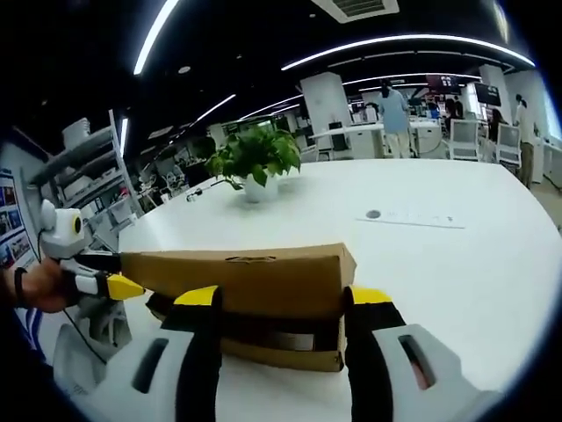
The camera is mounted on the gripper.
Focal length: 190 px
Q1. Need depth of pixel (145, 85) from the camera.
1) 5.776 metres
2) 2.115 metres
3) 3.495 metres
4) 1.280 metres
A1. 2

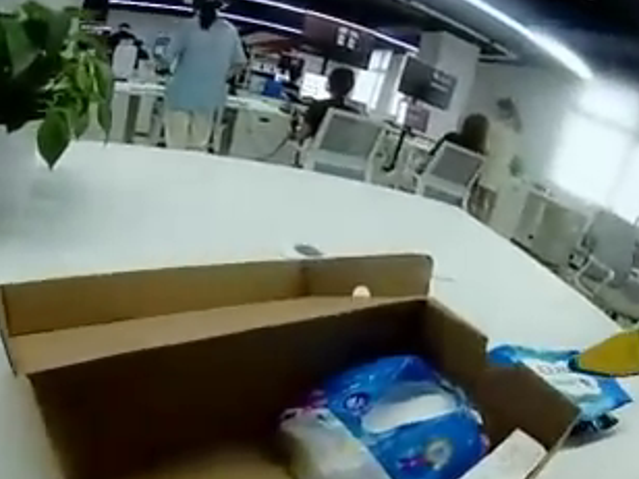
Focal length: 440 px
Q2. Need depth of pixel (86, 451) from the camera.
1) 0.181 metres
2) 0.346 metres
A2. 1

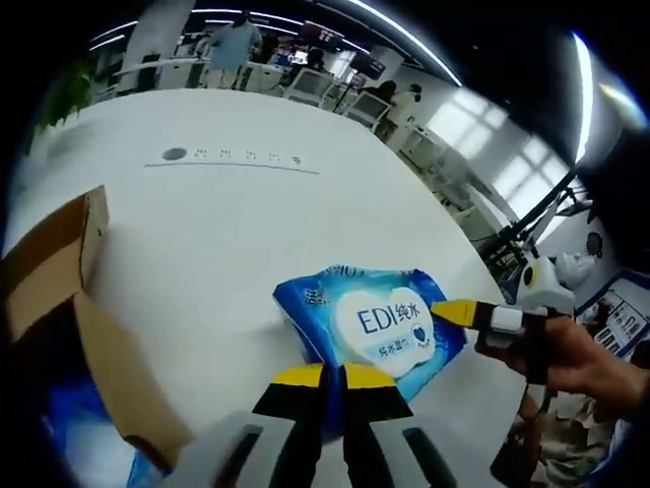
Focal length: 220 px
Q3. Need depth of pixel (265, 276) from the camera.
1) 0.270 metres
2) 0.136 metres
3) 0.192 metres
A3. 3

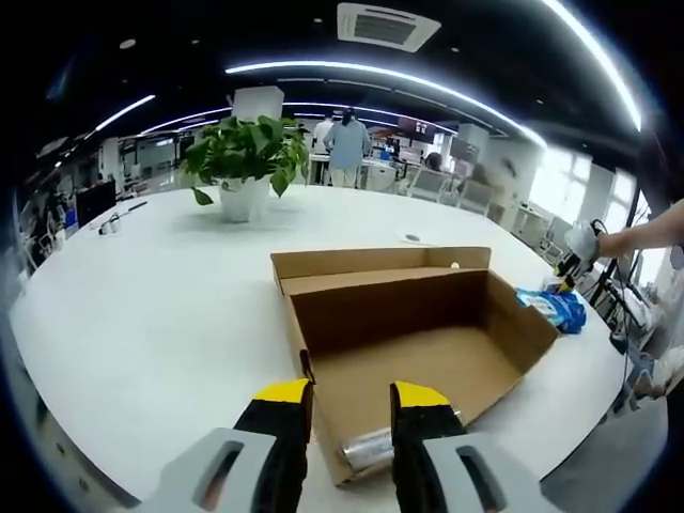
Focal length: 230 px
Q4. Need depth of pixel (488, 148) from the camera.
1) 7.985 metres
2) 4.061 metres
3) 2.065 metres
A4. 2

